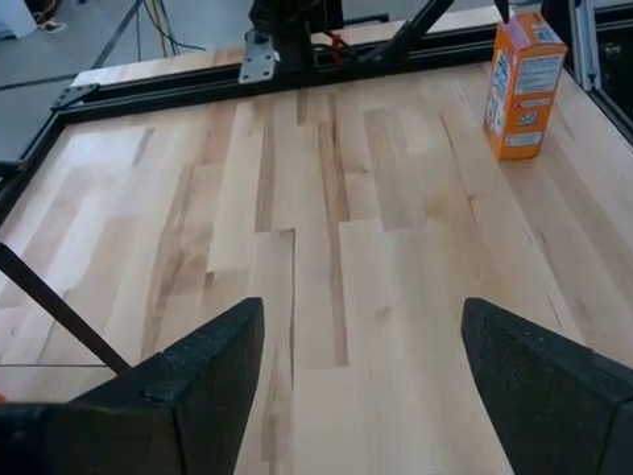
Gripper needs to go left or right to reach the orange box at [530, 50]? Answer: Right.
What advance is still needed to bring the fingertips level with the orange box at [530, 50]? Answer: 12.4 inches.
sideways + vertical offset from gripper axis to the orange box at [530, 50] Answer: Right 6.7 inches, then up 3.4 inches.
